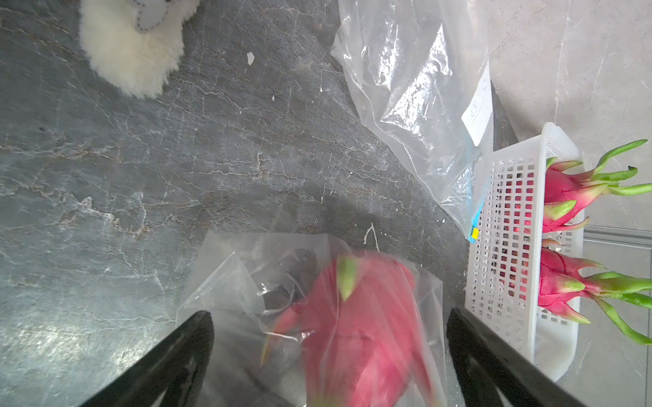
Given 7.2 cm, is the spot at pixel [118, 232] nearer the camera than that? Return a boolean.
false

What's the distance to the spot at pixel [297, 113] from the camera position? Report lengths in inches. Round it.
roughly 9 in

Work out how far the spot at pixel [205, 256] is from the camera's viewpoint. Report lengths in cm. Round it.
roughly 19 cm

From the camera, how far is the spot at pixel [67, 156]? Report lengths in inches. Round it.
roughly 6 in

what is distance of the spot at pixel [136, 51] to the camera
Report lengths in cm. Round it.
roughly 15 cm

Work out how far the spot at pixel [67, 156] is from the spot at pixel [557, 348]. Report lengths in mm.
roughly 700 mm

